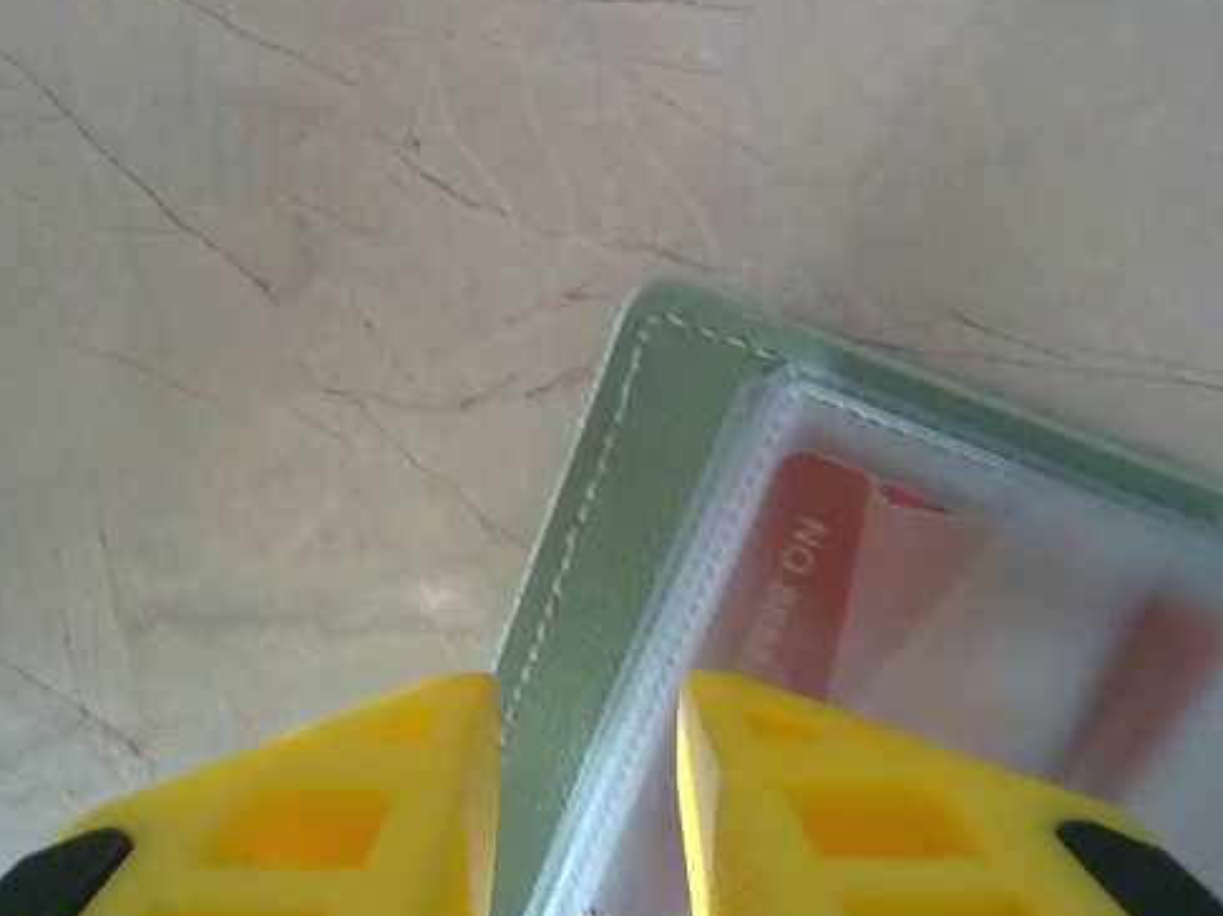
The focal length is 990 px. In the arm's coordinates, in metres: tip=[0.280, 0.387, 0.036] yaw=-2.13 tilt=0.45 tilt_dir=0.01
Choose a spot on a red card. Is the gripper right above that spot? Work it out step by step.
Red card: pixel (887, 549)
Spot straight below the gripper: (627, 648)
Error right in the picture ≈ 0.028 m
Error up in the picture ≈ 0.013 m
Picture right, in the arm's axes = (cos(yaw), sin(yaw)) = (cos(-2.13), sin(-2.13)) = (-0.531, -0.848)
Picture up, in the arm's axes = (-sin(yaw), cos(yaw)) = (0.848, -0.531)
Move = error right × picture right + error up × picture up = 0.028 × (-0.531, -0.848) + 0.013 × (0.848, -0.531) = (-0.004, -0.031) m
New position = tip + move = (0.280, 0.387) + (-0.004, -0.031) = (0.276, 0.356) m
Distance to move = √((-0.004)² + (-0.031)²) = 0.031 m
Lined up (within 0.02 m)? 0.031 ≥ 0.02, so no
